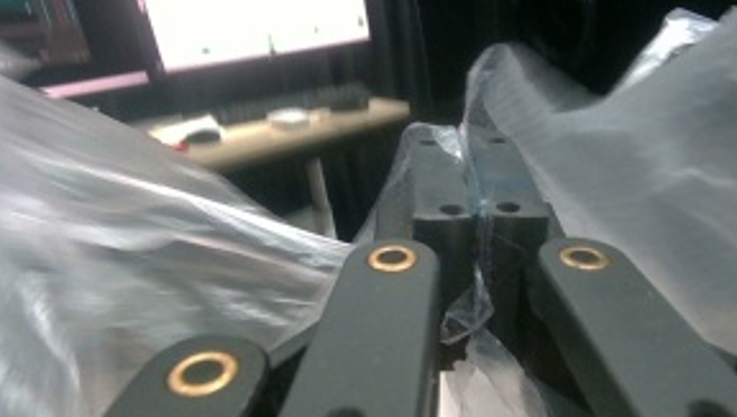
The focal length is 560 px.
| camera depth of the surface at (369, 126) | 4.4 ft |
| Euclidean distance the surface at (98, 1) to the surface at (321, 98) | 1.9 ft |
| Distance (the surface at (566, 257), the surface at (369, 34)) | 5.3 ft |
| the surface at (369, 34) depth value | 5.2 ft |
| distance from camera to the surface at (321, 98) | 5.0 ft |
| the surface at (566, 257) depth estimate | 0.3 ft |
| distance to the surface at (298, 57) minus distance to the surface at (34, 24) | 0.9 ft |
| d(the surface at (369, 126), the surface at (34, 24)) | 2.6 ft |
